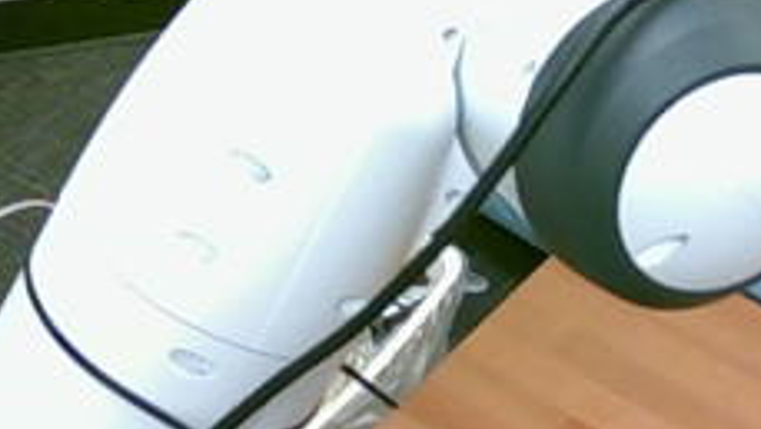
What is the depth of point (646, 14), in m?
0.374
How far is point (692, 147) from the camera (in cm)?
36.9
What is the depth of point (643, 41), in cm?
36.9
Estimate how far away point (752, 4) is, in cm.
38.4
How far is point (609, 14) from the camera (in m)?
0.380
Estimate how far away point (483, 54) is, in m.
0.416
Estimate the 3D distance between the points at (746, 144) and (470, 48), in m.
0.101
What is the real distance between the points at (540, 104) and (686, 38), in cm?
4.6
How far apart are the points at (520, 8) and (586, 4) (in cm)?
2.6
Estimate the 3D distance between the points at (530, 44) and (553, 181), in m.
0.046
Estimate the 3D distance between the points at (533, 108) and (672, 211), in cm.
5.1
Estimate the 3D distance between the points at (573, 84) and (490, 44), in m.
0.049
